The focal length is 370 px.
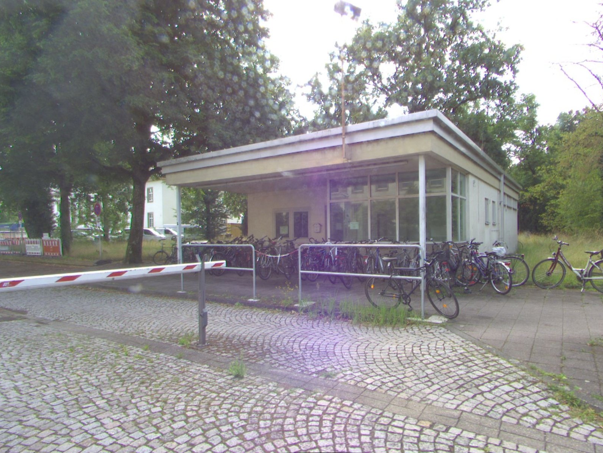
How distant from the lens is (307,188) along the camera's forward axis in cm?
1479

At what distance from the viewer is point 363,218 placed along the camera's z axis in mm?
13399

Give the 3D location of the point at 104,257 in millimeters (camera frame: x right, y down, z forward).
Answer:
(-10575, 1597, 20507)

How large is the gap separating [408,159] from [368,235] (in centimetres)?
524

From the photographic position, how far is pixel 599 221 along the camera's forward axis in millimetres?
23170

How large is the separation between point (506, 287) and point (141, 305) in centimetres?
785

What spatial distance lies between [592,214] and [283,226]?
66.8 ft

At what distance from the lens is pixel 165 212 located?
5713cm

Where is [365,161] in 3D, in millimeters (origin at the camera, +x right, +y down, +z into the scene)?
(1558, -1513, 8916)

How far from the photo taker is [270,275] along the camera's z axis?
36.2 ft

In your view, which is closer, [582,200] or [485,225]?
[485,225]

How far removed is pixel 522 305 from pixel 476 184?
245 inches

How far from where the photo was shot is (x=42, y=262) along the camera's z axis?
2085cm

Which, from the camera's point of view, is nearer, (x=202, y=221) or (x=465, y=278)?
(x=465, y=278)

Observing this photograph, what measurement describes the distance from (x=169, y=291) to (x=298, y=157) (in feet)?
15.5

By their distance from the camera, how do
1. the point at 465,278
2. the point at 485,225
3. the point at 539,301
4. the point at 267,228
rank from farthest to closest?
the point at 267,228 > the point at 485,225 > the point at 465,278 > the point at 539,301

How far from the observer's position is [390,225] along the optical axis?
14886mm

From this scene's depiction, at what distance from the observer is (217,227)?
4428 centimetres

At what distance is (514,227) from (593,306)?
15.7 metres

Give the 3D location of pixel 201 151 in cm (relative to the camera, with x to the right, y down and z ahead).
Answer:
(-393, -286, 1496)

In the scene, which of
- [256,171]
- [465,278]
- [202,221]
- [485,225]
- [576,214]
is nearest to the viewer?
[465,278]

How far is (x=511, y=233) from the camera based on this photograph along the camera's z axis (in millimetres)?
19190

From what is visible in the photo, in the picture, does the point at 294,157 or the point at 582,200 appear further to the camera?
the point at 582,200
